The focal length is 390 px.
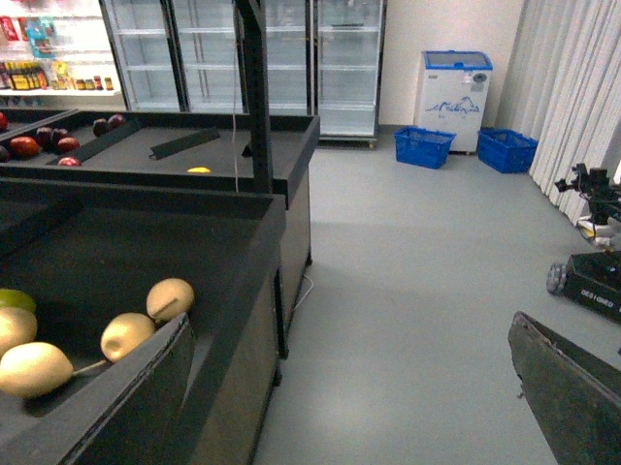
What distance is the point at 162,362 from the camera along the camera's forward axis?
8.3 cm

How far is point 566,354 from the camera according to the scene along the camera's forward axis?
0.08 meters

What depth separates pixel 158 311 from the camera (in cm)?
68.1

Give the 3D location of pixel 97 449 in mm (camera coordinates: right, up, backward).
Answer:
(-36, -36, -64)

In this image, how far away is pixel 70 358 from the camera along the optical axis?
616mm

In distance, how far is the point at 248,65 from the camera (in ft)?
2.95

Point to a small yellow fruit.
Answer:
(199, 170)

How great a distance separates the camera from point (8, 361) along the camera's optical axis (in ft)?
1.78

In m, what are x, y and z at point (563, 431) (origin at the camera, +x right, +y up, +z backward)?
(0.054, -0.042, -0.082)

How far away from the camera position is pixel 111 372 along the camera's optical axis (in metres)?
0.07

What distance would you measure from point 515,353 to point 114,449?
3.65 inches

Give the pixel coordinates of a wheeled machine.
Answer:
(592, 281)

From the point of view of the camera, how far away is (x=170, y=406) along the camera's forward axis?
8.8 centimetres

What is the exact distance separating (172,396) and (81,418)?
0.03 meters

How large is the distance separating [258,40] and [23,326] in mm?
731
